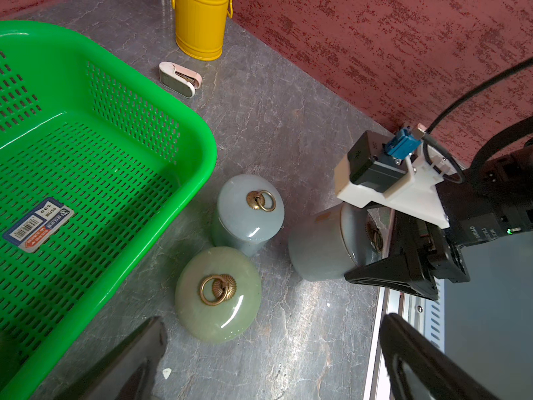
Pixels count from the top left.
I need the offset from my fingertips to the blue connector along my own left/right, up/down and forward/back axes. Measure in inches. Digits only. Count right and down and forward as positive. 3, -2, 3
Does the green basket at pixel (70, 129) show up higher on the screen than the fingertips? yes
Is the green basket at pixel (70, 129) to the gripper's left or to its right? left
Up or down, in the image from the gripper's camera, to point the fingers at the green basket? up
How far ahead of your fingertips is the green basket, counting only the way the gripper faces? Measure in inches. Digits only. 10
